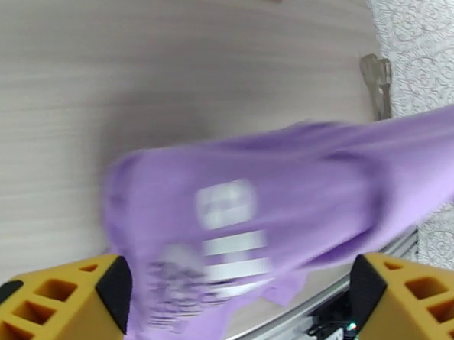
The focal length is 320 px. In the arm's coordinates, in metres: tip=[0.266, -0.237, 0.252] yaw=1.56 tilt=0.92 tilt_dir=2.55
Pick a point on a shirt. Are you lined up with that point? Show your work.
Shirt: pixel (281, 195)
Where the gripper would land, going straight down: (86, 224)
Gap right in the image ~ 0.066 m
Gap up in the image ~ 0.030 m
Image right, in the arm's axes = (cos(yaw), sin(yaw)) = (cos(1.56), sin(1.56)) = (0.011, 1.000)
Image up, in the arm's axes = (-sin(yaw), cos(yaw)) = (-1.000, 0.011)
Move = gap right * image right + gap up * image up = 0.066 * (0.011, 1.000) + 0.030 * (-1.000, 0.011) = (-0.029, 0.066) m
Goal = tip + move = (0.266, -0.237) + (-0.029, 0.066) = (0.237, -0.171) m
Distance to move = sqrt((-0.029)**2 + 0.066**2) = 0.072 m
Lined up (within 0.02 m)? 0.072 >= 0.02, so no
